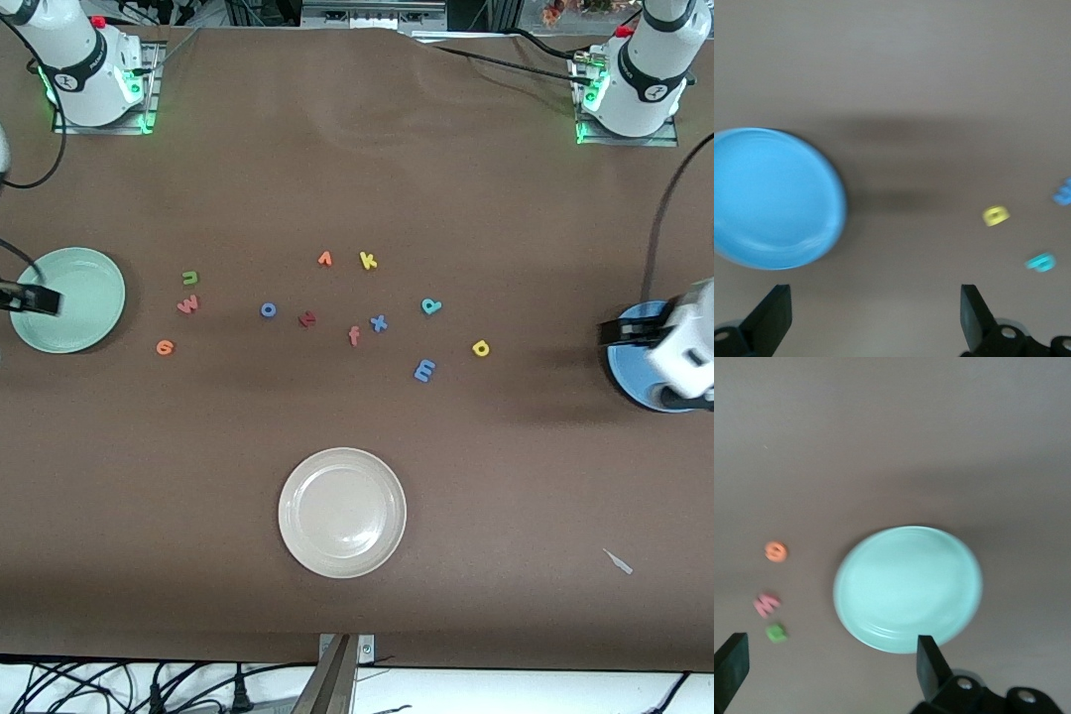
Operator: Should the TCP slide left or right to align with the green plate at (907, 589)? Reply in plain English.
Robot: For the green plate at (907, 589), it's right.
